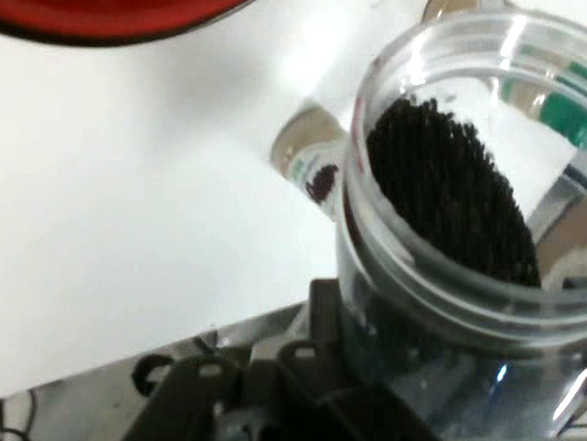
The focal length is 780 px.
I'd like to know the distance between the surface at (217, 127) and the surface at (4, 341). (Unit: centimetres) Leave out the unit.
12.1
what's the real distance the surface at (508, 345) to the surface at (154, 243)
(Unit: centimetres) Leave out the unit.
23.2
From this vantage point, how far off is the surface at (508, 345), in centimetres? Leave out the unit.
14.2
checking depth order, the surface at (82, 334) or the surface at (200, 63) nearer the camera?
surface at (200, 63)
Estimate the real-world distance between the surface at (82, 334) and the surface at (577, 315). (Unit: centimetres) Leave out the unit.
26.6
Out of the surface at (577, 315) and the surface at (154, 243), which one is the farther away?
surface at (154, 243)
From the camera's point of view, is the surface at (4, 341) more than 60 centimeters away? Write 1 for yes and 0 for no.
0
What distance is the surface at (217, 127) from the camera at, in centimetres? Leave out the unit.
32.8
